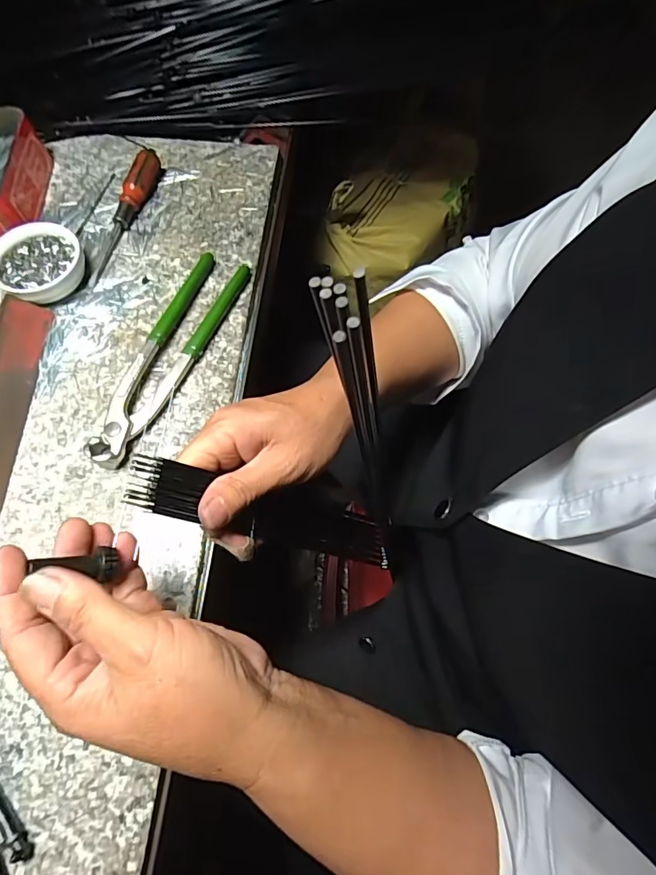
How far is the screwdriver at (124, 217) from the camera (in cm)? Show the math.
Edges: (156, 152), (88, 286)
Actual size across the view ≈ 13.4 cm
Size in the image = √((156 - 88)² + (286 - 152)²) = 150 px
Focal length ≈ 470 px
Distance from the camera = focal length × actual size / size in the image = 470 × 13.4 / 150 = 42.0 cm
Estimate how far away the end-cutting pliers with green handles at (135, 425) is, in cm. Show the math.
Edges: (242, 265), (92, 462)
Actual size across the view ≈ 19.5 cm
Size in the image = √((242 - 92)² + (462 - 265)²) = 248 px
Distance from the camera = focal length × actual size / size in the image = 470 × 19.5 / 248 = 37.0 cm
